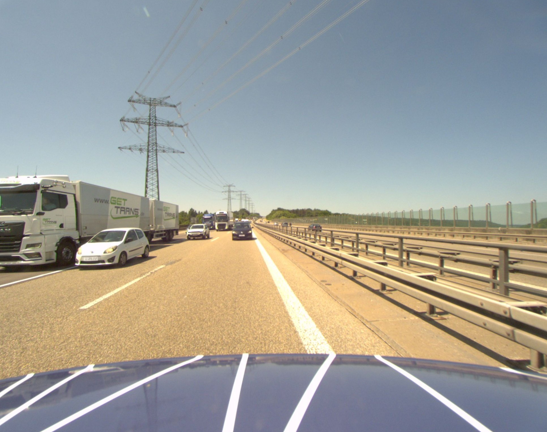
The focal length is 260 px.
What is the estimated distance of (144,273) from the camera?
8.33 metres

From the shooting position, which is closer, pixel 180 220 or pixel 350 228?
pixel 180 220

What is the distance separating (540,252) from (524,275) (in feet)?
56.4

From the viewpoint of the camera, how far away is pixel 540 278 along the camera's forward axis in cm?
502

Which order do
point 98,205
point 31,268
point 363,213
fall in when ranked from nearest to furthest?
1. point 31,268
2. point 98,205
3. point 363,213

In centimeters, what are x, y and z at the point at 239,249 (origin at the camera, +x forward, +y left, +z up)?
(1527, 218, -203)

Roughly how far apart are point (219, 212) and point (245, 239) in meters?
29.2

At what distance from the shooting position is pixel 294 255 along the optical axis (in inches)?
484

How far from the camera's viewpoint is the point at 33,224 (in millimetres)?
8173

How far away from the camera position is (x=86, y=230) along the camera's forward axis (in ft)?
35.6

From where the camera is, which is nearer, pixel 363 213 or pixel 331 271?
pixel 331 271

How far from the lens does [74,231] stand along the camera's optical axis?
10095mm

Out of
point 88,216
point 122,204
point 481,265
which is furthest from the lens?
point 122,204

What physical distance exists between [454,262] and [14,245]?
13.5m

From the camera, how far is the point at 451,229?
108 feet

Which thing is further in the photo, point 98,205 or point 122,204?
point 122,204

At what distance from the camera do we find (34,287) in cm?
668

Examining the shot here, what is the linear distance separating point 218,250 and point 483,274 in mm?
11632

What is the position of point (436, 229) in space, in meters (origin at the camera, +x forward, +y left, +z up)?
(35.31, -20.38, -1.88)

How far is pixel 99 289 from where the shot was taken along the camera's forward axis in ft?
21.1

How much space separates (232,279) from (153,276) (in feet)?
9.09

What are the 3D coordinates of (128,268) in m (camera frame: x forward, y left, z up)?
(9.43, 5.74, -2.06)

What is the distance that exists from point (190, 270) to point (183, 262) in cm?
208
